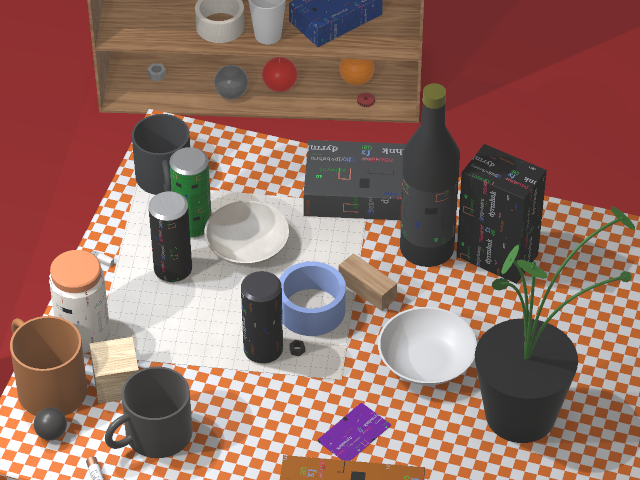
3D dist the mug at pixel (48, 364) to the bowl at pixel (427, 345): 0.51 m
nearer the camera, the bowl at pixel (427, 345) or the surface at (494, 126): the bowl at pixel (427, 345)
distant one of the mug at pixel (48, 364), the surface at (215, 46): the surface at (215, 46)
lens-to-card at pixel (354, 432) distance: 2.94 m
